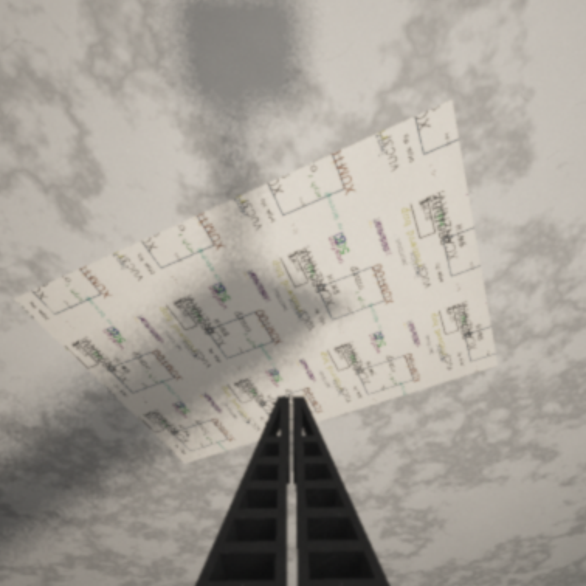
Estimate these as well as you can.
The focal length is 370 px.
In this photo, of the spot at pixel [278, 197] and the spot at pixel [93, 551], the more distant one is the spot at pixel [93, 551].
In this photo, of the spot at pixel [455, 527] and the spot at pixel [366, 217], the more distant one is the spot at pixel [455, 527].
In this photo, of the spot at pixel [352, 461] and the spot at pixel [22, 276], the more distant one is the spot at pixel [352, 461].
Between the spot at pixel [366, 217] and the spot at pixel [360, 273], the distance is 0.039 meters.
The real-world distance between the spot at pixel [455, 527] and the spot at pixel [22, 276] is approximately 0.520 meters.
